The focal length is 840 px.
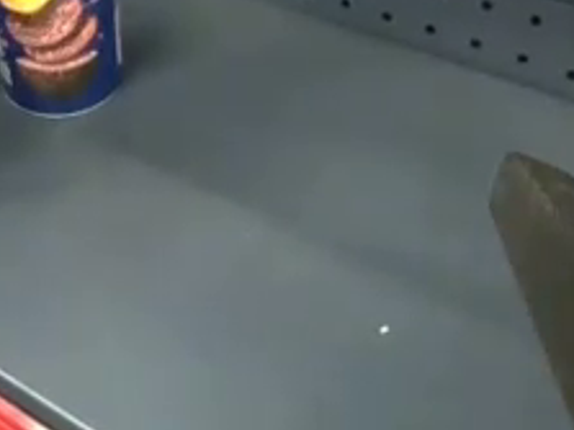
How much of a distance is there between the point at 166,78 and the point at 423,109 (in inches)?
5.23

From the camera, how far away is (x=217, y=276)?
36.5 centimetres

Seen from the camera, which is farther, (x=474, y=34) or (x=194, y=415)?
(x=474, y=34)

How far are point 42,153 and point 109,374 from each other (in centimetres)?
13.3

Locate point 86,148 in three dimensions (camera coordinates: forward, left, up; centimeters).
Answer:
(41.0, 10.0, 3.3)

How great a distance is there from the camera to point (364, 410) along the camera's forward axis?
33.1 centimetres

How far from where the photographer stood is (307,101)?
450 mm

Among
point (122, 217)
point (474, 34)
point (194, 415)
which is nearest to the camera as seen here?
point (194, 415)

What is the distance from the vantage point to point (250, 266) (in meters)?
0.37

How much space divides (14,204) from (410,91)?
0.21m

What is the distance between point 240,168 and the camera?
411mm

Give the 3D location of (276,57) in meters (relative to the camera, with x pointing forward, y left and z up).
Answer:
(0.473, 0.008, 0.086)

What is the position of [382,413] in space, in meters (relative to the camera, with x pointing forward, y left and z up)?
(0.331, -0.033, -0.074)

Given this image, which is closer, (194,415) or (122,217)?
(194,415)

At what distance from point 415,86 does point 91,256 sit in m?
0.20

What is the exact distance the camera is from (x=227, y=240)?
37.9 centimetres

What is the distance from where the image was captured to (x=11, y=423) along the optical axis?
0.31 m

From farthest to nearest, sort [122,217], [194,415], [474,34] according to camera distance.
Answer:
[474,34], [122,217], [194,415]

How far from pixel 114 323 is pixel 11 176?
0.333 feet

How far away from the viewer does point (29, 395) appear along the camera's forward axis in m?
0.32

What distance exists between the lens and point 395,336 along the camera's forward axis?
14.00 inches

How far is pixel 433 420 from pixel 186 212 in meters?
0.14
